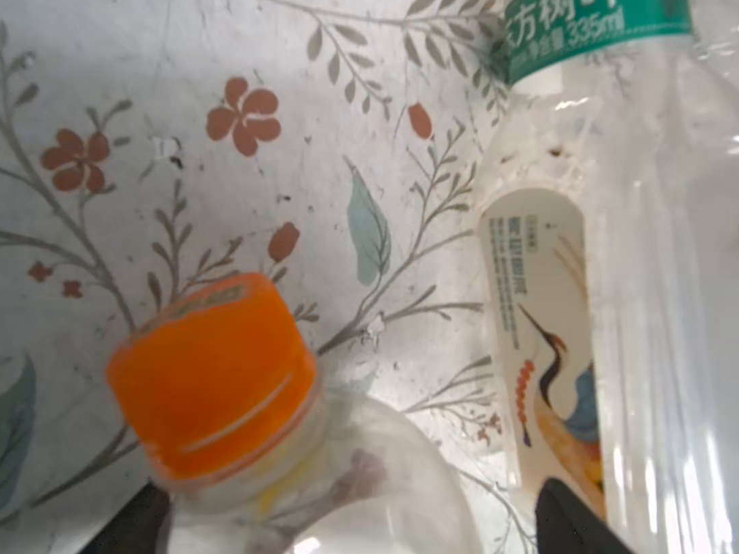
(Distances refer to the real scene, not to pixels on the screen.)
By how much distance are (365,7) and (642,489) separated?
120 millimetres

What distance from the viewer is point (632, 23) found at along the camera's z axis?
0.097 meters

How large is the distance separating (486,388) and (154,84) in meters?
0.124

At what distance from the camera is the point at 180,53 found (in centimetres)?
9.6

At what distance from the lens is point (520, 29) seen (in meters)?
0.111

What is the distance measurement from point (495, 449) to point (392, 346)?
0.055 meters

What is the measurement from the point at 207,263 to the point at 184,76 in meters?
0.039

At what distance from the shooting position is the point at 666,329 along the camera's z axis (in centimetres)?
9.3

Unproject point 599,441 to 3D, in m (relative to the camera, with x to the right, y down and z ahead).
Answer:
(0.049, 0.033, 0.103)

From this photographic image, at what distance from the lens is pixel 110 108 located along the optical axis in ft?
0.301

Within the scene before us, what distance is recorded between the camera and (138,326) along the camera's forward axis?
102 mm

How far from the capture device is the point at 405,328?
13.3 centimetres

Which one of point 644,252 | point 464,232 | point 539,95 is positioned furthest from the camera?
point 464,232

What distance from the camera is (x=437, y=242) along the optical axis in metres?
0.134

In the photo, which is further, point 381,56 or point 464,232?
point 464,232

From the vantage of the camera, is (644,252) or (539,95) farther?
(539,95)

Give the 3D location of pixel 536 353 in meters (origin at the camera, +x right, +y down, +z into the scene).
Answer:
(0.040, 0.017, 0.114)

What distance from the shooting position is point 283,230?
11.3cm

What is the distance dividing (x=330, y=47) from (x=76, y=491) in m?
0.113

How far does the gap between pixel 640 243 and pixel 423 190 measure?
0.056 meters

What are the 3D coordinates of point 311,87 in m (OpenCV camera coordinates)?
(-0.015, -0.044, 0.110)

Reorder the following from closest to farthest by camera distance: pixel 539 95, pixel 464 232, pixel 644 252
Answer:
pixel 644 252
pixel 539 95
pixel 464 232
